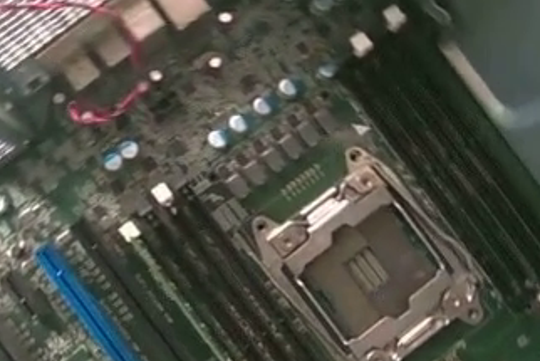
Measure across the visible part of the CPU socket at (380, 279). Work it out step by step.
Real size ≈ 8.3 cm
Opposite edges: (319, 198), (426, 340)
Apparent size = √((426 - 319)² + (340 - 198)²) = 178 px
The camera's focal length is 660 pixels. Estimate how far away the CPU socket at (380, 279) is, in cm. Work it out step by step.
Depth = focal length · real size / apparent size = 660 · 8.3 / 178 = 30.8 cm
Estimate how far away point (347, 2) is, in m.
0.317
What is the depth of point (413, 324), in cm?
30.9
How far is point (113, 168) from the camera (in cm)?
30.4
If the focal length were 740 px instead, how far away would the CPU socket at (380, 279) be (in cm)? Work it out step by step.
Depth = focal length · real size / apparent size = 740 · 8.3 / 178 = 34.5 cm
